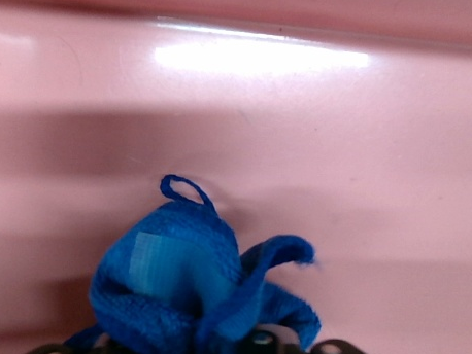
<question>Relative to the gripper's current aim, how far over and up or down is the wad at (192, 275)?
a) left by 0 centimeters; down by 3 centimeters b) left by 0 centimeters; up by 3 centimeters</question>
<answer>b) left by 0 centimeters; up by 3 centimeters</answer>
